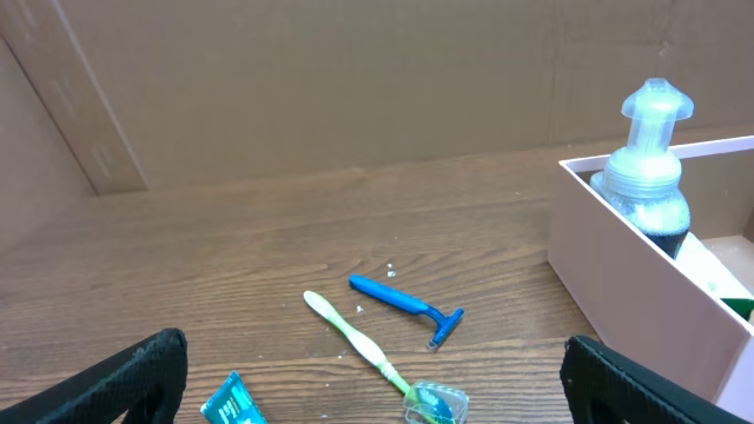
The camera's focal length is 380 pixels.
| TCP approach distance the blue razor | 0.215 m |
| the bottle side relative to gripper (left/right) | right |
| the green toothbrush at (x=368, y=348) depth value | 0.294 m |
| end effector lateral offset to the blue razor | left 0.010 m |
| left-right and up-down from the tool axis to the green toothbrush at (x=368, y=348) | left 0.008 m, down 0.150 m |
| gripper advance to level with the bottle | 0.153 m |
